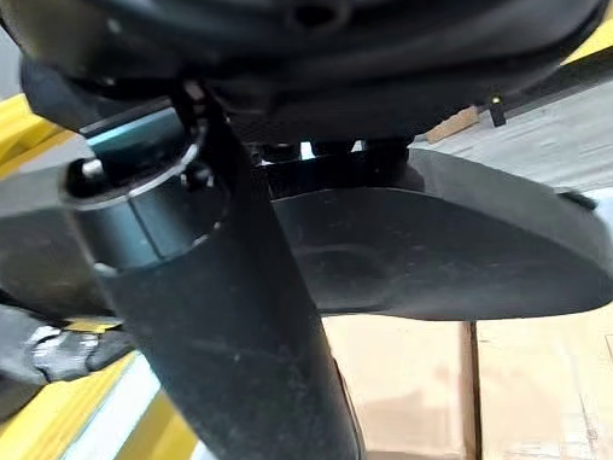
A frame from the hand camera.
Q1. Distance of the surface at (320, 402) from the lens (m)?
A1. The depth is 0.080 m.

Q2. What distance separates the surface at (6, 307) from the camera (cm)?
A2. I'd estimate 24.0 cm.

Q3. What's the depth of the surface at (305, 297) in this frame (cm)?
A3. 7.4 cm from the camera.

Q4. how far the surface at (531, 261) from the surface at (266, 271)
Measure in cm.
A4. I get 8.1 cm.

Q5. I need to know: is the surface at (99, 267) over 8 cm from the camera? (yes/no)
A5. no

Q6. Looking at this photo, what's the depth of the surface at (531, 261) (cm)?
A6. That's 10.5 cm.

